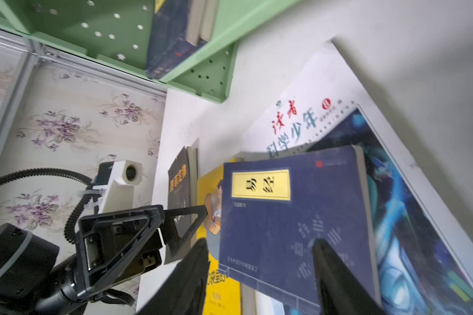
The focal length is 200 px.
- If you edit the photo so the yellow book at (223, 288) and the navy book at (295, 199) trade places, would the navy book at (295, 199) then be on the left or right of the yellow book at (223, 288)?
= left
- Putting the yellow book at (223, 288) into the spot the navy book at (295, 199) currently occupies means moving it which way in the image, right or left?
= right
